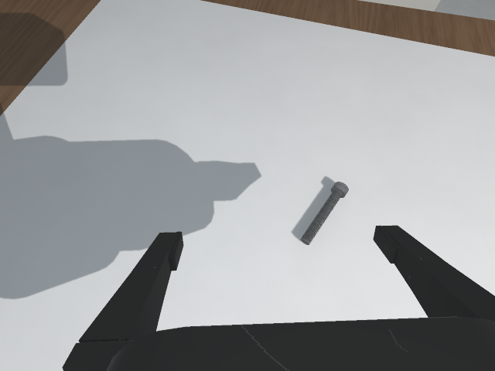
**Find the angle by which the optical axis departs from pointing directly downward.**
approximately 27°

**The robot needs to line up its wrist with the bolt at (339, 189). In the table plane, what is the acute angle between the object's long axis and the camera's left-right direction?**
approximately 53°

